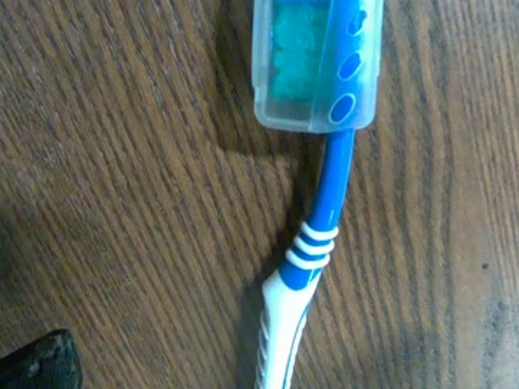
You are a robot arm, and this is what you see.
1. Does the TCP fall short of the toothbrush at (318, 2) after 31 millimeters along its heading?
No.
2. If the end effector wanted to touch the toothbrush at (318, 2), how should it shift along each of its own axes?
3 millimeters to the right, 66 millimeters up and 18 millimeters forward.
